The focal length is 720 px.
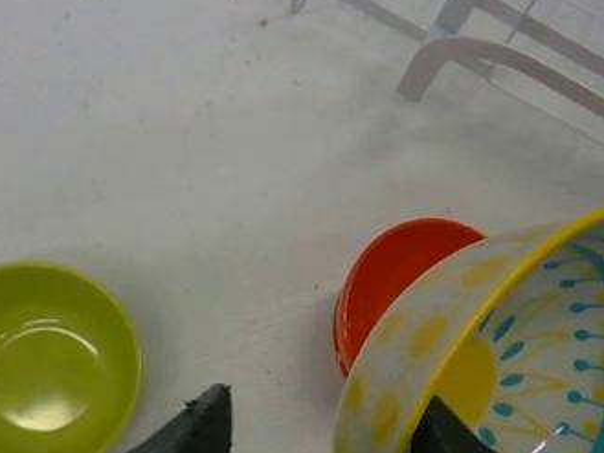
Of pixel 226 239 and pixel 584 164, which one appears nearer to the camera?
pixel 226 239

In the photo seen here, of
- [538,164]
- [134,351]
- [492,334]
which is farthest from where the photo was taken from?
[538,164]

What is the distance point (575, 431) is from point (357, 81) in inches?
13.33

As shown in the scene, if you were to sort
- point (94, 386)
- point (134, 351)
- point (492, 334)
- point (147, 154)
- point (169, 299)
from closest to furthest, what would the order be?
point (492, 334)
point (134, 351)
point (94, 386)
point (169, 299)
point (147, 154)

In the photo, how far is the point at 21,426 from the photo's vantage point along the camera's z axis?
386 mm

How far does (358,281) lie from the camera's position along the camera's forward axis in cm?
36.5

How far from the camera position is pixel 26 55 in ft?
1.537

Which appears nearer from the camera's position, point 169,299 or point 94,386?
point 94,386

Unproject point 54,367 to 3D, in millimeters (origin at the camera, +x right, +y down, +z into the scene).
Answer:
(-136, 78, 397)

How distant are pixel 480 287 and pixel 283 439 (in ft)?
1.008

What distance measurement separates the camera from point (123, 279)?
429 millimetres

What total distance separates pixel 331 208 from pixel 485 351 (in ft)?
0.912

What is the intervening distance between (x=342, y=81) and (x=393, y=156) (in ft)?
0.203

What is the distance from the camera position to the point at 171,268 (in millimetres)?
435

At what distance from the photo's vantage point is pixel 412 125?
0.487 m

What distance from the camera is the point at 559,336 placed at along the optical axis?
190 mm

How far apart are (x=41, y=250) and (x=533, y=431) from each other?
32.2cm

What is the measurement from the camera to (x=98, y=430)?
381 mm

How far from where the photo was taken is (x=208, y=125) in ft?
1.537

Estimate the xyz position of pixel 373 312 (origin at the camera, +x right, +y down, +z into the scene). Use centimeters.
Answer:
(3.9, 4.7, 38.0)

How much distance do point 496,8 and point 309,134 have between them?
0.457 ft

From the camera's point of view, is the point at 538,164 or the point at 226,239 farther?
the point at 538,164

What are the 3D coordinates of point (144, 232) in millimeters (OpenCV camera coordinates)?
(-94, 4, 440)
